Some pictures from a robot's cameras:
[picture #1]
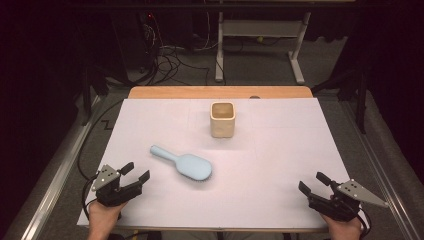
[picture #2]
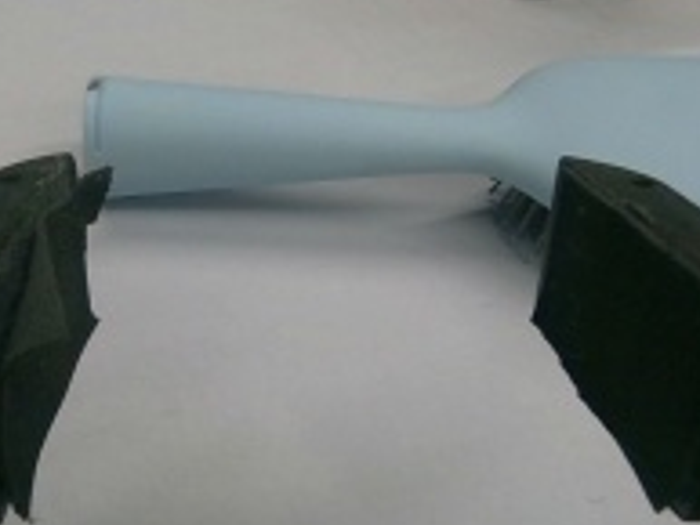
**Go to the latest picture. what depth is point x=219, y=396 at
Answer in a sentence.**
It's 6.6 in away.

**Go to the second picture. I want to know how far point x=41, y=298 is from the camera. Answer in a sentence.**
I'd say 3.5 in.

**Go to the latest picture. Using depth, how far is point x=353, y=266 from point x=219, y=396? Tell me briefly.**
Approximately 2.1 in.

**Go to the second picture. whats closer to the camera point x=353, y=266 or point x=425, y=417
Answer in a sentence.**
It looks like point x=425, y=417 is nearer.

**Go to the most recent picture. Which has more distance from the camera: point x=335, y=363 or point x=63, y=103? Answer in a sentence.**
My answer is point x=63, y=103.

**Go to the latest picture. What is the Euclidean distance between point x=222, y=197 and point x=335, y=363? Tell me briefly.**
Around 2.4 in.

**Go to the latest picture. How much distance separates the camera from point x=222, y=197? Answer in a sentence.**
I'd estimate 8.5 in.

